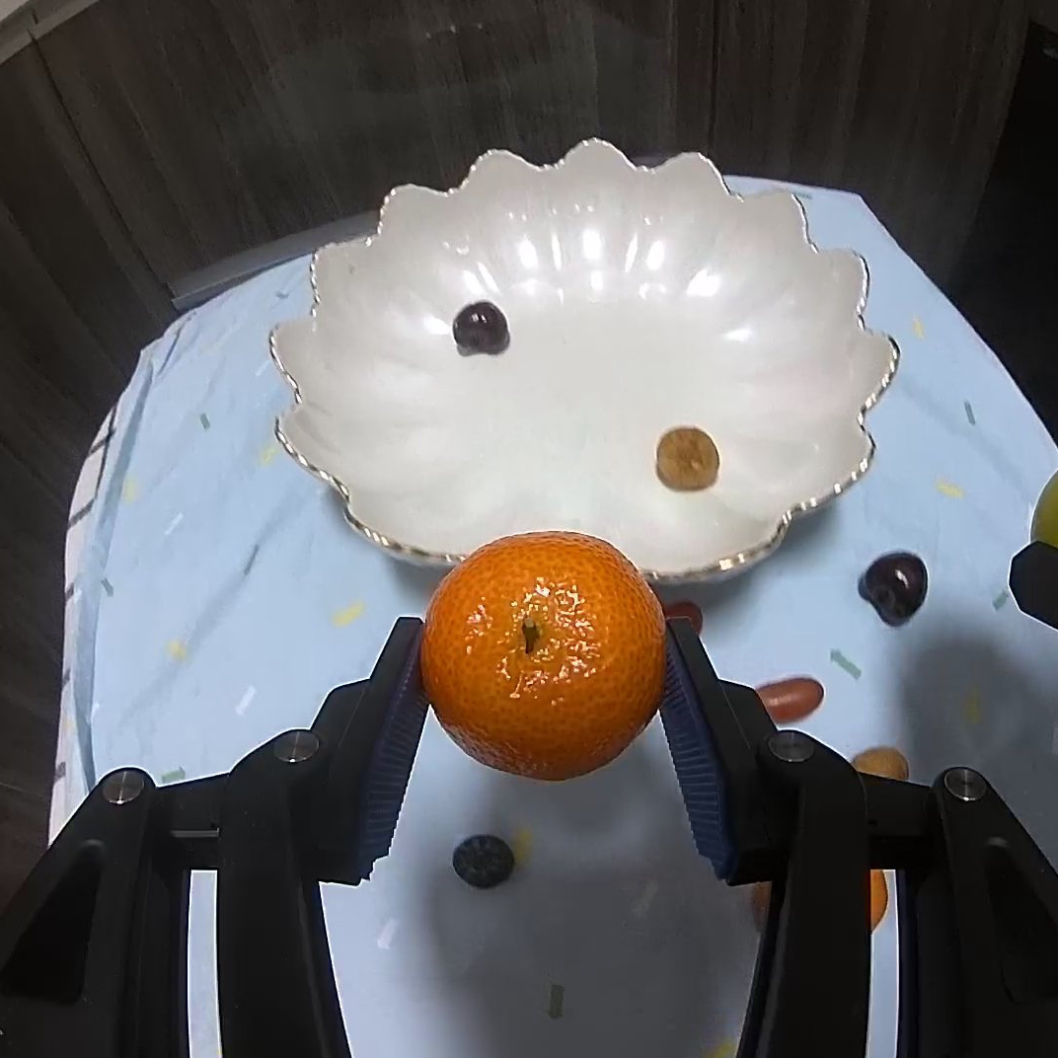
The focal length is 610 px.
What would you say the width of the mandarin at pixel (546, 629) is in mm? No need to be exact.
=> ~43 millimeters
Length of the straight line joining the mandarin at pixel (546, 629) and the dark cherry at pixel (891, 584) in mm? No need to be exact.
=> ~191 millimeters
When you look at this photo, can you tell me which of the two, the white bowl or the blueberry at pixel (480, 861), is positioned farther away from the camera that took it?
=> the white bowl
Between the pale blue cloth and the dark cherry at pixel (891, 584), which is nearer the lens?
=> the dark cherry
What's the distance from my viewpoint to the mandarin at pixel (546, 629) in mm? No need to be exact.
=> ~96 millimeters
